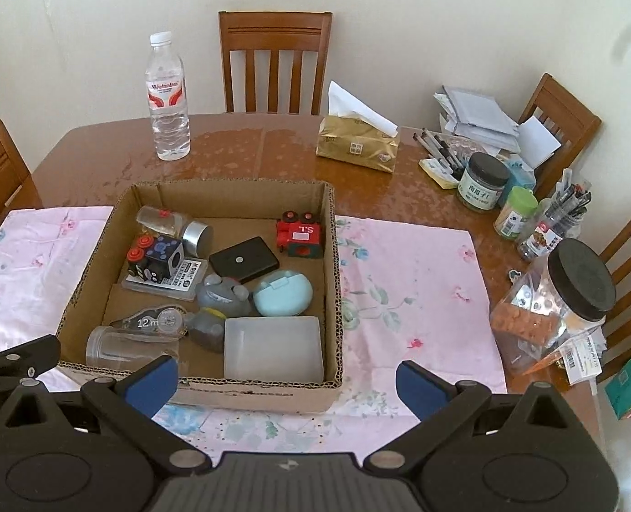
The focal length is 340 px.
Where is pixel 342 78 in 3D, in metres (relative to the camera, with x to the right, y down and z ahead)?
(0.113, -0.688, 1.182)

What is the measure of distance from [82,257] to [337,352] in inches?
13.98

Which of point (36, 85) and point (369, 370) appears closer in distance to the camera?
point (369, 370)

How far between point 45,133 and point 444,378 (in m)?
1.839

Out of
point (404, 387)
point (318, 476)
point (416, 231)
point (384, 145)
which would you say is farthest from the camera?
point (384, 145)

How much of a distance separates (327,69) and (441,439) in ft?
4.354

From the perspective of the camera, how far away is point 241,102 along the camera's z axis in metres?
1.194

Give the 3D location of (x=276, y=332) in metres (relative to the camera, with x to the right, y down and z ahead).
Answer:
(-0.033, 0.065, 0.282)

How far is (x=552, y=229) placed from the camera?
0.397 metres

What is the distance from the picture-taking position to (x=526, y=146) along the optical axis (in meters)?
1.062

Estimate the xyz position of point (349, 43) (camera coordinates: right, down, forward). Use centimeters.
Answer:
(13.9, -78.6, 107.1)

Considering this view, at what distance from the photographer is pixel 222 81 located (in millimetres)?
1157

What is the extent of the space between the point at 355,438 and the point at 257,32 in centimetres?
119.9

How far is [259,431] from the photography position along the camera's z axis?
0.276 meters

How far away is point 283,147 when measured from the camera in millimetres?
572

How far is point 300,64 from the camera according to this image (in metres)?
1.084

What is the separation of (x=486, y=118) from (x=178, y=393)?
1231 millimetres

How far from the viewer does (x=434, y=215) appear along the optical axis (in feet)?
1.626

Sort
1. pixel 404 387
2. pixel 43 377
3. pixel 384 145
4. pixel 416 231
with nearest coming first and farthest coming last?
pixel 404 387 → pixel 43 377 → pixel 416 231 → pixel 384 145

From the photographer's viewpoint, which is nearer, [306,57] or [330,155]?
[330,155]

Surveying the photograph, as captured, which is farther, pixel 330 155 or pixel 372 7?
pixel 372 7

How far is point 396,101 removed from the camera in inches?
49.55

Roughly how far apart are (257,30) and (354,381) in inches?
45.01
